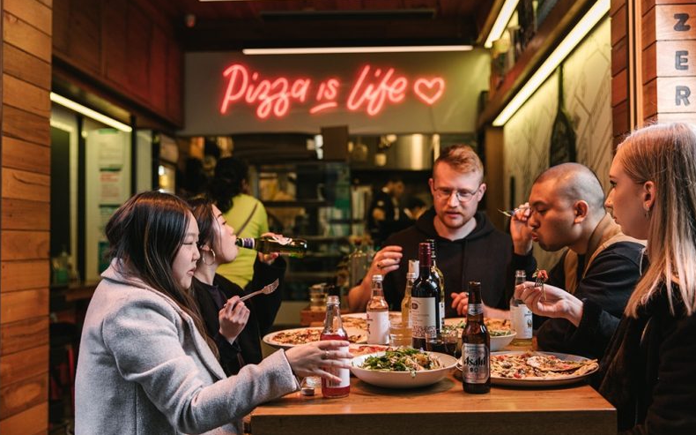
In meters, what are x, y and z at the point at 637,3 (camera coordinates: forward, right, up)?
(2.52, 1.12, 0.83)

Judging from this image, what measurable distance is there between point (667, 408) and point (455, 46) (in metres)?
5.13

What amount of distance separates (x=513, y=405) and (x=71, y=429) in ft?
12.7

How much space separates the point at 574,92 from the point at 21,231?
326 cm

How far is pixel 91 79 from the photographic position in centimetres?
484

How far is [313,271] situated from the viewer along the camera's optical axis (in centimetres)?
683

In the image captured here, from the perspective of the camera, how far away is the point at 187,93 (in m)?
6.82

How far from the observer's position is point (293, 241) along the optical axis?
10.2 ft

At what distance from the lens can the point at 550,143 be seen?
4692 mm

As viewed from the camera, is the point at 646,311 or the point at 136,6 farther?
the point at 136,6

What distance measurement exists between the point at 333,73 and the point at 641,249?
4.87 meters

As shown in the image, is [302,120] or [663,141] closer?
[663,141]

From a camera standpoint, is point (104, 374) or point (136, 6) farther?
point (136, 6)

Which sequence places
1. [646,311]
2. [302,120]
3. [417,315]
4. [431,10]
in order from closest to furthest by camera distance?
[646,311] → [417,315] → [431,10] → [302,120]

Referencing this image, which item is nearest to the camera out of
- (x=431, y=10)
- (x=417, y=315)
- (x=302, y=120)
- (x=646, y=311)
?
(x=646, y=311)

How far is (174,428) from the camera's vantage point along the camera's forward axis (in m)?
1.69

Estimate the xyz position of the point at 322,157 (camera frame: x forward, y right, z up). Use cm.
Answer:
(670, -26, 62)

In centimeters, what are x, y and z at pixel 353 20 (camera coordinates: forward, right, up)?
(624, 5, 188)

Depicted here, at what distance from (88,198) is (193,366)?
5.36 meters

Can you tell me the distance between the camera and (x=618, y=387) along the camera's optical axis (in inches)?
65.6

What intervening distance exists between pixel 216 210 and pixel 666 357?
5.90 ft

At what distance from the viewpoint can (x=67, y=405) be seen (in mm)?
5217

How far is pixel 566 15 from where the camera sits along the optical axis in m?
3.47
